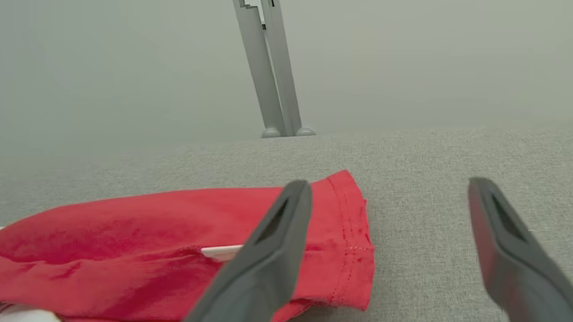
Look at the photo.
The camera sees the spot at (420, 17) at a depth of 64.9 centimeters.
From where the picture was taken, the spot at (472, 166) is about 33.9 centimeters away.
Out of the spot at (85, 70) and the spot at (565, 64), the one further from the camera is the spot at (85, 70).
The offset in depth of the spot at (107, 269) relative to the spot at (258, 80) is -53.3 centimeters.
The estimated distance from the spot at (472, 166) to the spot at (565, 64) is 48.7 centimeters.
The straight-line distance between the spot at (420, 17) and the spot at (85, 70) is 62.8 centimeters.
